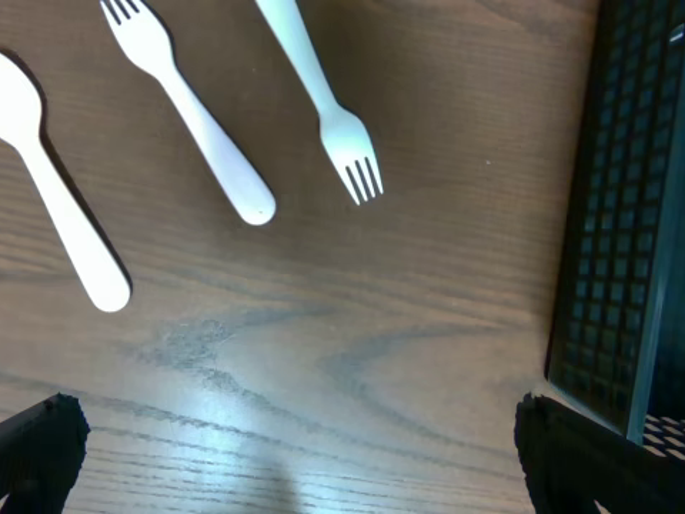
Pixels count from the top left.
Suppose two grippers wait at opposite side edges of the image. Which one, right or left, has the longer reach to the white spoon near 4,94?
right
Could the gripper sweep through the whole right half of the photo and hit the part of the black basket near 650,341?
yes
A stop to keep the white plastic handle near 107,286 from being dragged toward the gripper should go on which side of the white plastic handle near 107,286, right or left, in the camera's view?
right
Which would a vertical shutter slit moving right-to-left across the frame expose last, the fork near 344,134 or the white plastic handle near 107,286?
the white plastic handle
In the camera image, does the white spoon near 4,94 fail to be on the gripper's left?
no
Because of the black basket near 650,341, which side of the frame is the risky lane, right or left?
right
